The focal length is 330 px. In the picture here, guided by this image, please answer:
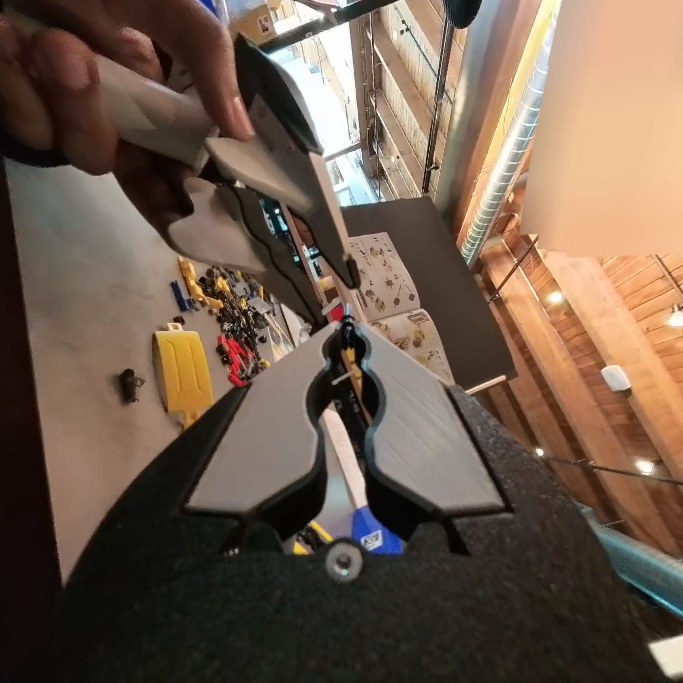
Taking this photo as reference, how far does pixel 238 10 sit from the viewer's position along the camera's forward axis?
818 mm

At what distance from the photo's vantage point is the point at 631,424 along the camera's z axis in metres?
3.639

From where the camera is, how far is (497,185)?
124.77 inches

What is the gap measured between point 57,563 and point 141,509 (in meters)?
0.071

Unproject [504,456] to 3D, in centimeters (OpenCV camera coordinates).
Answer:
(3.8, 2.7, 7.3)

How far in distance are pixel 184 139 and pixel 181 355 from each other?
111 mm

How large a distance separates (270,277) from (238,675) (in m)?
0.161

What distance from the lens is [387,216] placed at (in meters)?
0.722

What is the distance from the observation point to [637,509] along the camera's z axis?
12.223ft

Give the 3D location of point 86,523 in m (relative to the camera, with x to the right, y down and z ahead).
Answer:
(-0.088, 0.063, 0.113)

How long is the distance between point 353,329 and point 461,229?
198.16 inches

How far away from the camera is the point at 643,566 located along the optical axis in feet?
9.897

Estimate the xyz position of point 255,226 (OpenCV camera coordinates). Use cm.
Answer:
(-4.7, -6.2, 18.2)

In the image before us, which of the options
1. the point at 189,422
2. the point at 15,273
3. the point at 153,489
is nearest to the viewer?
the point at 153,489

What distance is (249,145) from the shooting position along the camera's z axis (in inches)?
5.88

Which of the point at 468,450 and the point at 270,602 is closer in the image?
the point at 270,602

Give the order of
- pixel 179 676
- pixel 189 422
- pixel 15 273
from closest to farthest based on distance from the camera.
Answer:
pixel 179 676 < pixel 15 273 < pixel 189 422

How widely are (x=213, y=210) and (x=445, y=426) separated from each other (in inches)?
6.20

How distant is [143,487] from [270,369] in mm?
47

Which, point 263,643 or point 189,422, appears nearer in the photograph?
point 263,643

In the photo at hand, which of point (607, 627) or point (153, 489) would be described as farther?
point (153, 489)

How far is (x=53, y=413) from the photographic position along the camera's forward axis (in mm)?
119

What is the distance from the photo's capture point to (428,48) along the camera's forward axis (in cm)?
472.1
